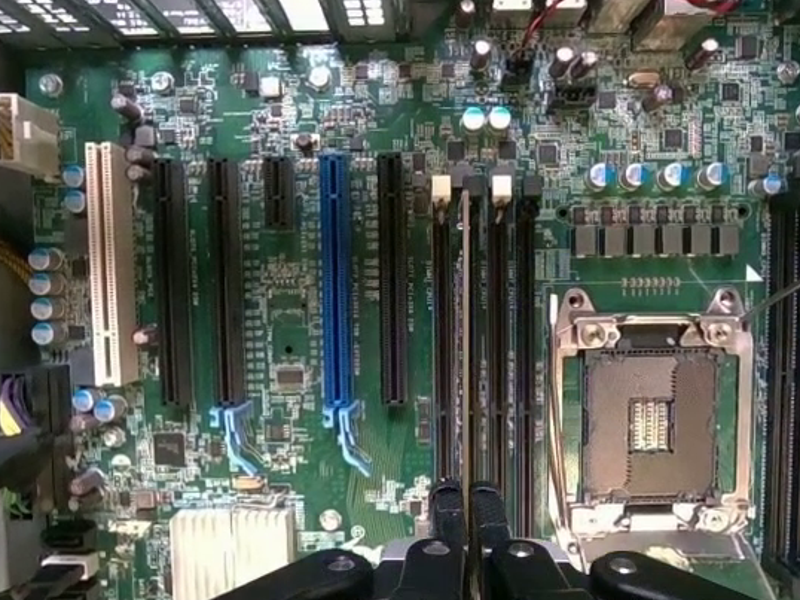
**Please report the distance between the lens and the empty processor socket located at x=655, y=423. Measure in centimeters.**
~21.8 centimeters.

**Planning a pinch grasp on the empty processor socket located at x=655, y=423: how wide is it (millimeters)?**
~49 millimeters.

